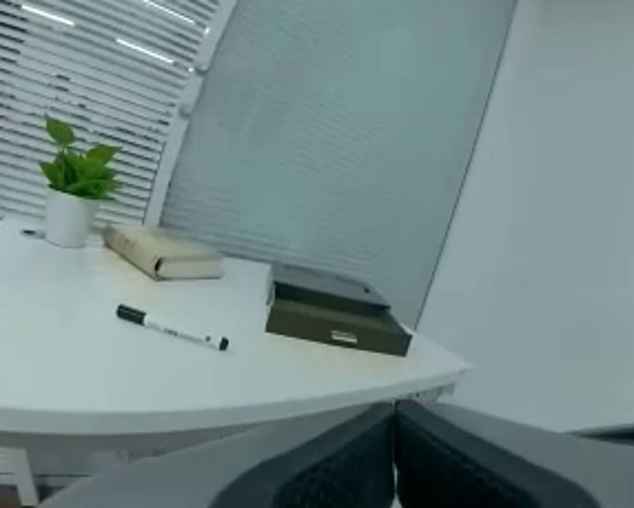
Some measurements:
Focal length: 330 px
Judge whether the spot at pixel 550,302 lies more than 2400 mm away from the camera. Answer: No
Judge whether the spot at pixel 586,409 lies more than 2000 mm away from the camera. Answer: No
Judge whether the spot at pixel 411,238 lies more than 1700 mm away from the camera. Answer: No
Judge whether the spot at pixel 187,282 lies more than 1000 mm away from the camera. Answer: No
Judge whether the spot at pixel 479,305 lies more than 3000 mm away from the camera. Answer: No
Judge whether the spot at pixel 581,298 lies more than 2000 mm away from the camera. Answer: No
